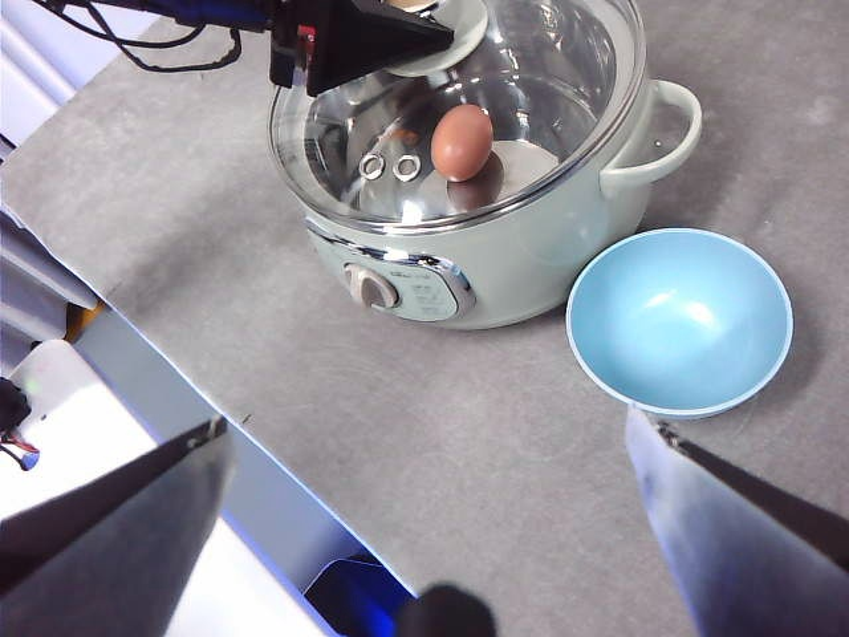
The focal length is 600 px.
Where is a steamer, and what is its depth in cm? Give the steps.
Position in the image: (531, 252)
Edges: (323, 255), (645, 60)
Apparent size = √((645 - 323)² + (255 - 60)²) = 376 px
Physical size ≈ 22.1 cm
Distance from the camera = focal length × physical size / apparent size = 600 × 22.1 / 376 = 35.3 cm
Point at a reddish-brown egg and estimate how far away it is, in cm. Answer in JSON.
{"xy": [460, 142], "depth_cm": 41.4}
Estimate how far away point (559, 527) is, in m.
0.356
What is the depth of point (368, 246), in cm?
34.8
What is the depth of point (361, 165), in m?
0.449
